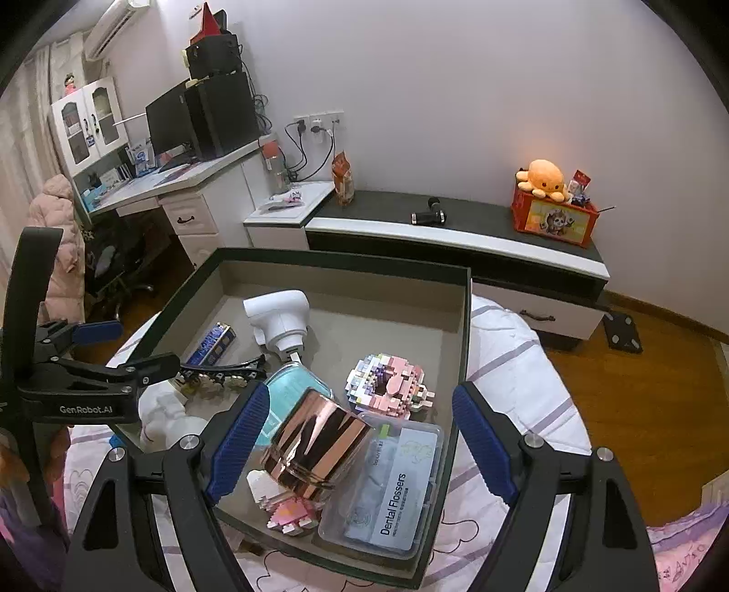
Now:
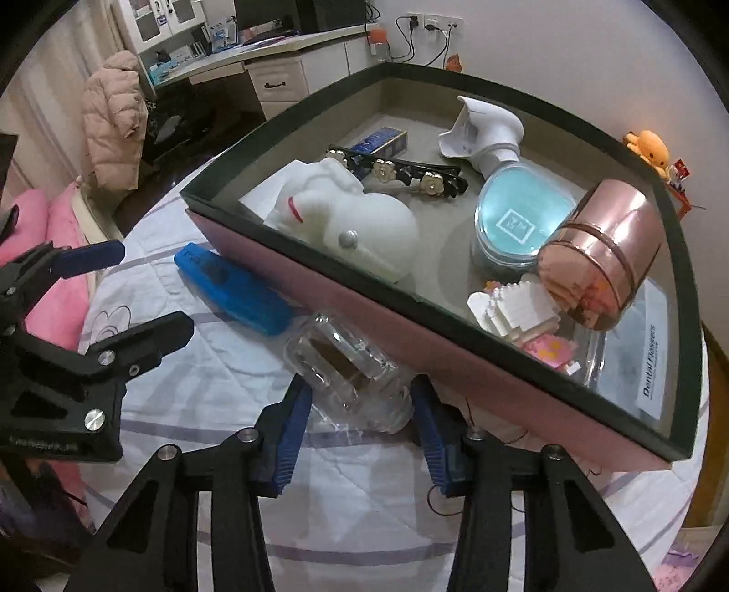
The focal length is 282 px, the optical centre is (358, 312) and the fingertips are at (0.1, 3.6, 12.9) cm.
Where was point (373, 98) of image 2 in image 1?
[216, 284]
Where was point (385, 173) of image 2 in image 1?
[208, 380]
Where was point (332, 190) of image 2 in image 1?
[163, 419]
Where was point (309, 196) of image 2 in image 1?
[151, 426]
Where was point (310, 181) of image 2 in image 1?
[151, 415]
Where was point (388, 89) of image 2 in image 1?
[225, 272]
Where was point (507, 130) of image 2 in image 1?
[288, 317]
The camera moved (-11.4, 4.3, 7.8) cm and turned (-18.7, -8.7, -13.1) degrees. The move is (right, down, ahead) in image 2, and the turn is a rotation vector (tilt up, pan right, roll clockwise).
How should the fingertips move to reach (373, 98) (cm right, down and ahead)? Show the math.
Match in image 1: (216, 284)
Lens distortion: too large to triangulate
Depth: about 20.8 cm
Right of the camera: about 1.4 cm
Down from the camera: about -20.1 cm
From the fingertips = (right, down, depth) - fingertips = (1.4, -20.1, 20.8) - (0.1, 3.6, 12.9) = (1.3, -23.7, 7.9) cm
Would the fingertips close on that exact spot? no
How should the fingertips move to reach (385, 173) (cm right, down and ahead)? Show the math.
Match in image 1: (208, 380)
Lens distortion: too large to triangulate
Depth: about 15.8 cm
Right of the camera: about 1.6 cm
Down from the camera: about -8.5 cm
From the fingertips = (right, down, depth) - fingertips = (1.6, -8.5, 15.8) - (0.1, 3.6, 12.9) = (1.5, -12.1, 2.9) cm
Would the fingertips close on that exact spot? no
